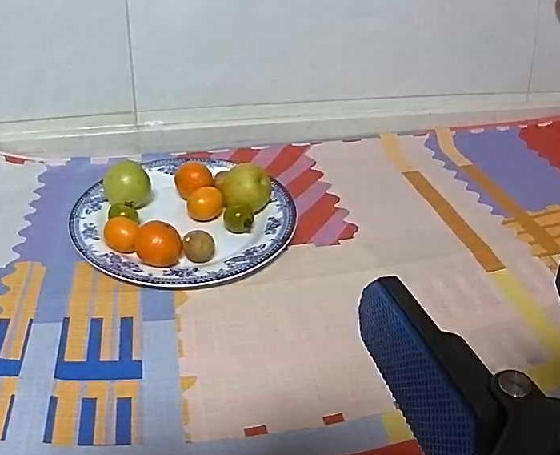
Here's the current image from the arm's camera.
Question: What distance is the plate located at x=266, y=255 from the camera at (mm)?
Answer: 418 millimetres.

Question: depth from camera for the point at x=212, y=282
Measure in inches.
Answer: 15.8 inches.

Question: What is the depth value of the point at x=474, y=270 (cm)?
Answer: 43.4 centimetres.

